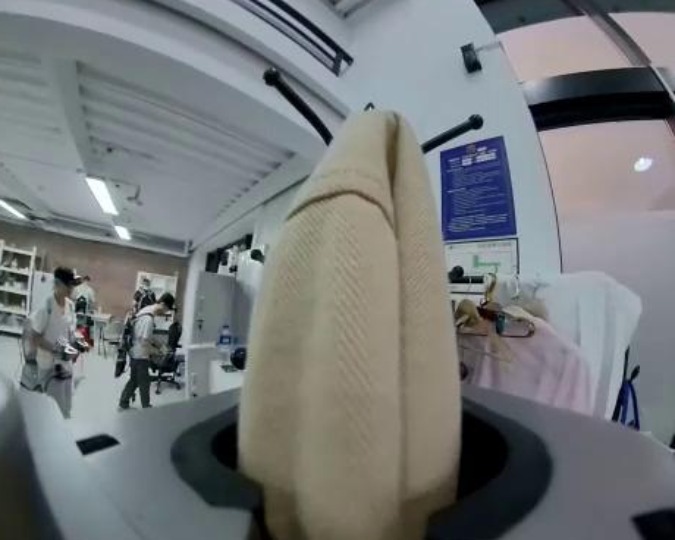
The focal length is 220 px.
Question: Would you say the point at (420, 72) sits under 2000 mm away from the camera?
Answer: yes

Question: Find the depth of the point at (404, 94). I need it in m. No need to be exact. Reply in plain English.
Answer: The point at (404, 94) is at a depth of 1.12 m.

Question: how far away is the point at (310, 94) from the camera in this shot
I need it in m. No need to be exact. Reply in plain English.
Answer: In this image, the depth of the point at (310, 94) is roughly 1.10 m.

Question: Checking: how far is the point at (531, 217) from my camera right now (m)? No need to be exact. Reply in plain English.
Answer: In this image, the depth of the point at (531, 217) is roughly 0.61 m.

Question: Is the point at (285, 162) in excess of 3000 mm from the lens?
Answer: no

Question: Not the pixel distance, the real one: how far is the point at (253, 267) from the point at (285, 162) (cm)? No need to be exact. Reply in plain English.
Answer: A string stretched from the point at (253, 267) to the point at (285, 162) would measure 123 cm.

